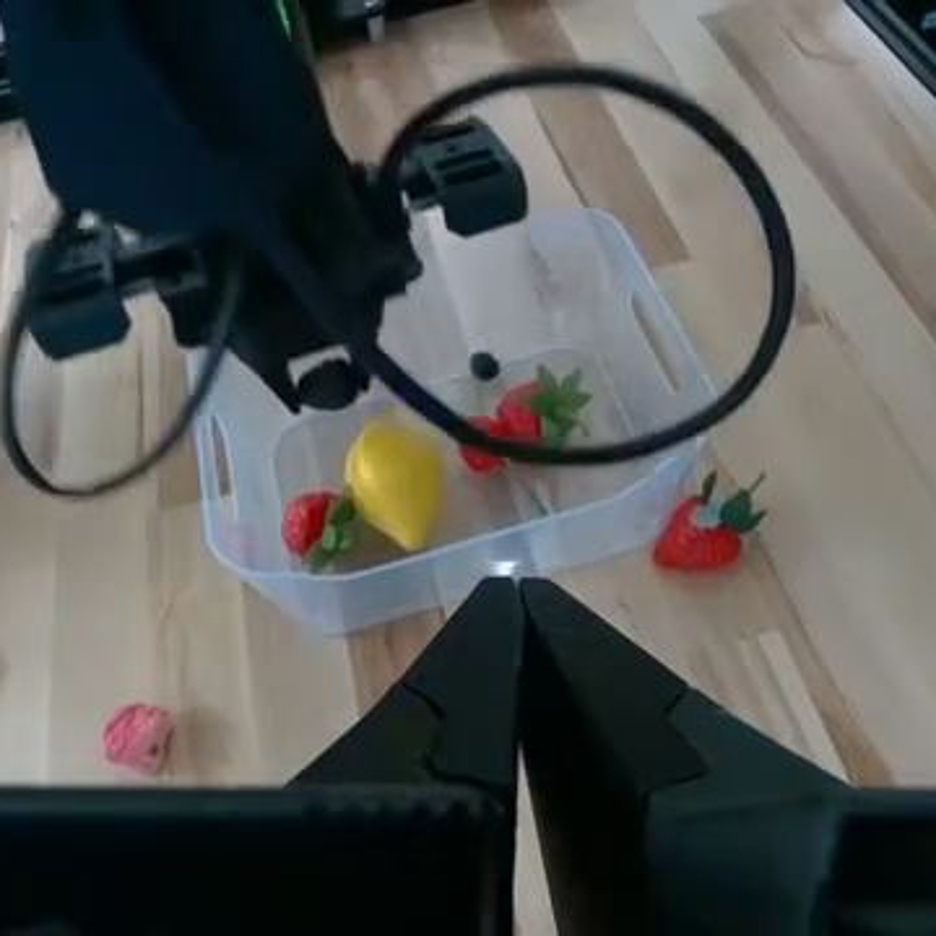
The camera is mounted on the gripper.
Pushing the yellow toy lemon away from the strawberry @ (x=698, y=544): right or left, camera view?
Left
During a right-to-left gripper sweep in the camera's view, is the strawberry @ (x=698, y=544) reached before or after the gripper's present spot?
Before
